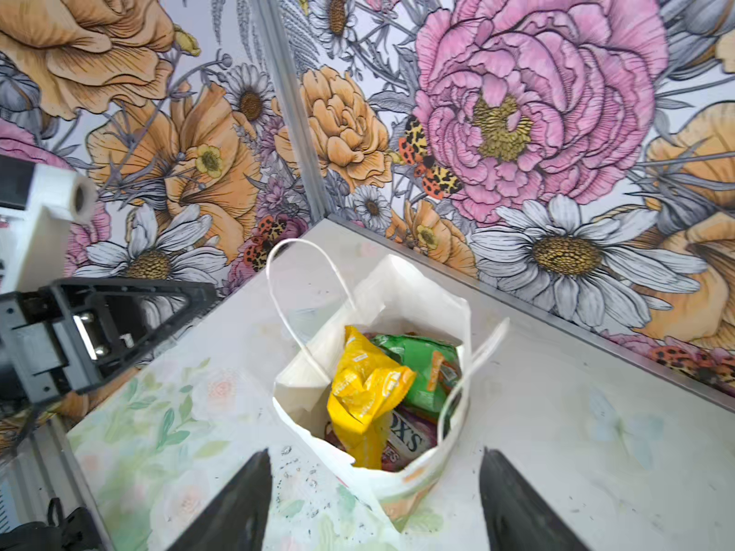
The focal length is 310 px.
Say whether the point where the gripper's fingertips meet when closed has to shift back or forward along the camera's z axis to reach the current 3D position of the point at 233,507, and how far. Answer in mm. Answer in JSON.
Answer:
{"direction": "back", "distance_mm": 24}

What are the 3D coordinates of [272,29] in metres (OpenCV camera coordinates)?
(-0.189, -0.460, 0.650)

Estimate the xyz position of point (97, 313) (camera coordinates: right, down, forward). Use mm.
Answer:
(-167, 22, 194)

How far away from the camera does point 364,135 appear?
677mm

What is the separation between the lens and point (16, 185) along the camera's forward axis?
0.203m

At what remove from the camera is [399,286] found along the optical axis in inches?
15.76

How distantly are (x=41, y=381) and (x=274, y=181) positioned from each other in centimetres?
68.4

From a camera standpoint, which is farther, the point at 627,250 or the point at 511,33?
the point at 627,250

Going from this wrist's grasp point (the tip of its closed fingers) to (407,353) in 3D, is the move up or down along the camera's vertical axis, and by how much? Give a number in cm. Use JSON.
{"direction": "down", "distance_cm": 2.8}

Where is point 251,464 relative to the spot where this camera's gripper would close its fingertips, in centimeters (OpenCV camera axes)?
(-3.4, -0.6, -0.8)

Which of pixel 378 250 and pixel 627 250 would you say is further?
pixel 378 250

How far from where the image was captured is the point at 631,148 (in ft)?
1.263

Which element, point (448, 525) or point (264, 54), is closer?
point (448, 525)

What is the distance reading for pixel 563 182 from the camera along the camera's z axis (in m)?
0.460

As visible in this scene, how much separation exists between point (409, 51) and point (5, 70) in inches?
21.65

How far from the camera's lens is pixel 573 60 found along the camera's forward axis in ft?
1.246

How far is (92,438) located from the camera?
0.566m

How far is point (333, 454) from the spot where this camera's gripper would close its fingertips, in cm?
18.7

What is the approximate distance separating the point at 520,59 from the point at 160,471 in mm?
796

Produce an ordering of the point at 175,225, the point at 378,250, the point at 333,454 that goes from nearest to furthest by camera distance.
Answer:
1. the point at 333,454
2. the point at 175,225
3. the point at 378,250

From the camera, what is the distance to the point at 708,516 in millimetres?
372

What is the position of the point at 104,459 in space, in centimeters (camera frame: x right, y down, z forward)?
(-46.1, 30.3, 53.7)

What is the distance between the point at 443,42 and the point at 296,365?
18.50 inches

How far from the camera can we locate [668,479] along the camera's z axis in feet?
1.321

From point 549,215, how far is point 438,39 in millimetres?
304

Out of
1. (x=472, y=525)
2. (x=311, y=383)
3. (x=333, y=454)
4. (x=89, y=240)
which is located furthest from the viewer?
(x=89, y=240)

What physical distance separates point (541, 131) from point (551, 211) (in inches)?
4.76
